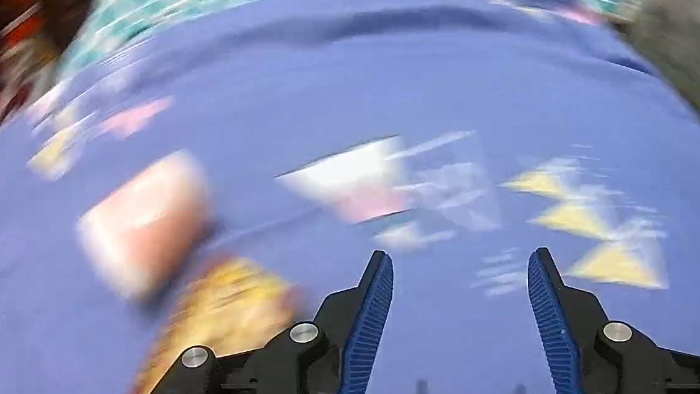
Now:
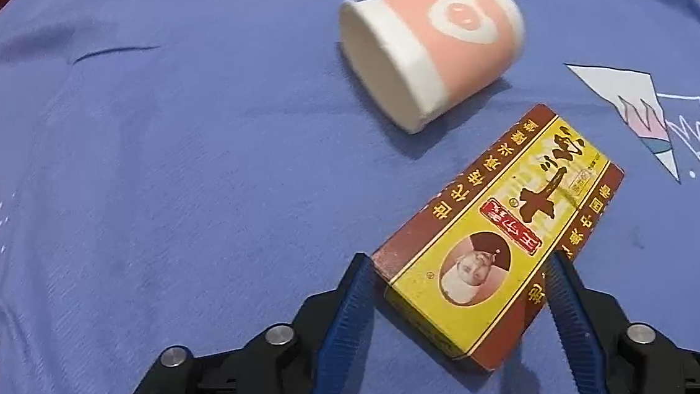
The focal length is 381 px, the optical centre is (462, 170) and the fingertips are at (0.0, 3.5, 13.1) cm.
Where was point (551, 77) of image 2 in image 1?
[265, 199]
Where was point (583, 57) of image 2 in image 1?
[306, 156]
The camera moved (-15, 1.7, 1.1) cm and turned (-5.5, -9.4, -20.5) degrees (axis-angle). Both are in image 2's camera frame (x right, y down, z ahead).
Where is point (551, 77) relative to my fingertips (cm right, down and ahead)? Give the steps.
Match in image 1: (265, 199)
Lens distortion: too large to triangulate
Depth by eye ≈ 25.0 cm
Right of the camera ≈ 6.1 cm
Down from the camera ≈ -6.3 cm
Offset = (right, down, depth) − fingertips = (6.1, -6.3, 25.0) − (0.0, 3.5, 13.1) = (6.1, -9.8, 11.9) cm
Between the fingers? no
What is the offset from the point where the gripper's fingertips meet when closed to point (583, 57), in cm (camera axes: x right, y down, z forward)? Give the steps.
Match in image 1: (306, 156)
Lens distortion: too large to triangulate
Depth by eye ≈ 27.6 cm
Right of the camera ≈ 9.4 cm
Down from the camera ≈ -8.8 cm
Offset = (right, down, depth) − fingertips = (9.4, -8.8, 27.6) − (0.0, 3.5, 13.1) = (9.4, -12.3, 14.5) cm
Between the fingers? no
